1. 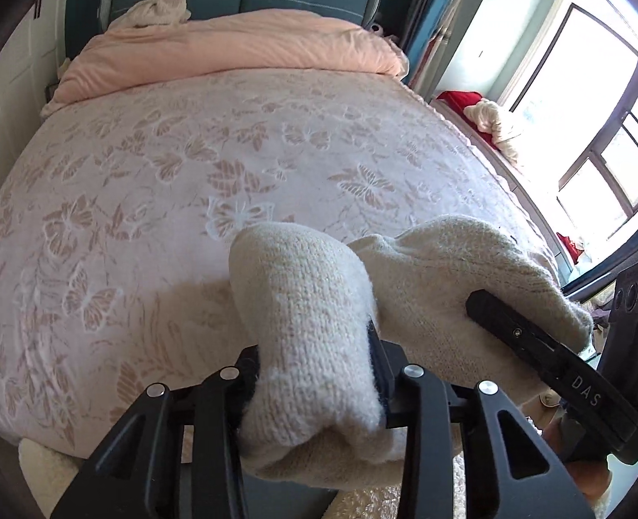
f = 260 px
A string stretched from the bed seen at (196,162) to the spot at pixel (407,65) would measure 1514 millimetres.
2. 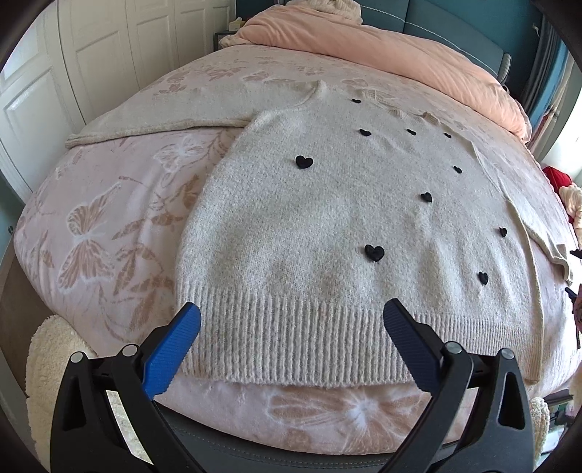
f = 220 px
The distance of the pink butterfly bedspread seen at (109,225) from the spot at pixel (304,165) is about 225 millimetres.
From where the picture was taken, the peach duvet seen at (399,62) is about 622 millimetres away.
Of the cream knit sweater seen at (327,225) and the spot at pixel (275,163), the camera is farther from the spot at pixel (275,163).
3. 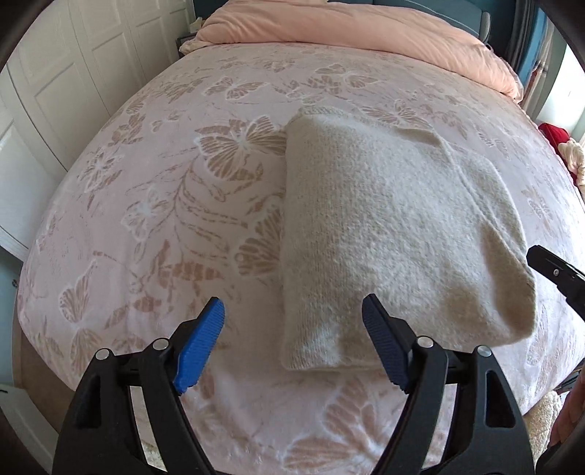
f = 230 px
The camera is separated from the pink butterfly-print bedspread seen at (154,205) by 226 millimetres.
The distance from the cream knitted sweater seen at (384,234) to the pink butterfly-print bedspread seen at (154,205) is 240 millimetres.
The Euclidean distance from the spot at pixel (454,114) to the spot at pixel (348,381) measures 569 millimetres.
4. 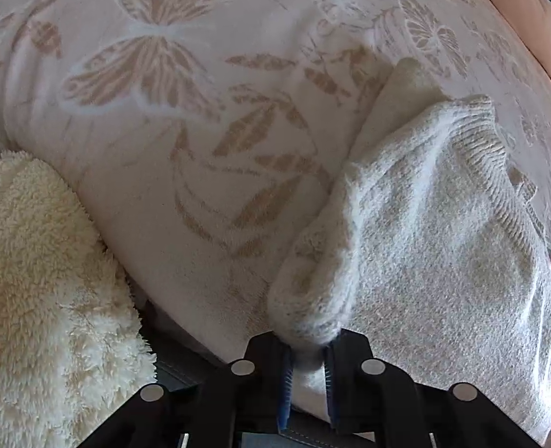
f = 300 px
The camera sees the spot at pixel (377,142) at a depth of 170 millimetres.
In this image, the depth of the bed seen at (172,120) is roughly 139 millimetres.
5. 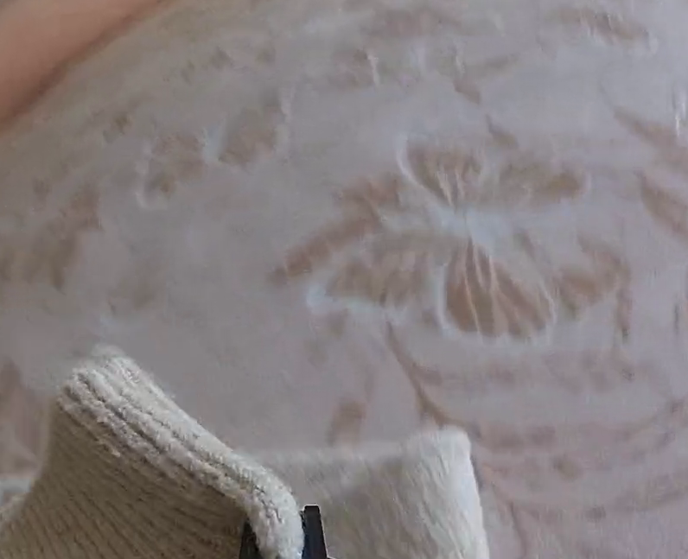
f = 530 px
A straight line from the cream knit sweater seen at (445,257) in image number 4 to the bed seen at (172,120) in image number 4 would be 181 millimetres long.
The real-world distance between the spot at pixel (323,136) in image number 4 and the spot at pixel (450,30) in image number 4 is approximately 327 millimetres.
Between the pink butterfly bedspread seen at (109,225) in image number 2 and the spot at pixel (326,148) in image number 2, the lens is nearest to the pink butterfly bedspread seen at (109,225) in image number 2.
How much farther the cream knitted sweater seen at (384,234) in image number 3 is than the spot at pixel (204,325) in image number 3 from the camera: 46 millimetres.
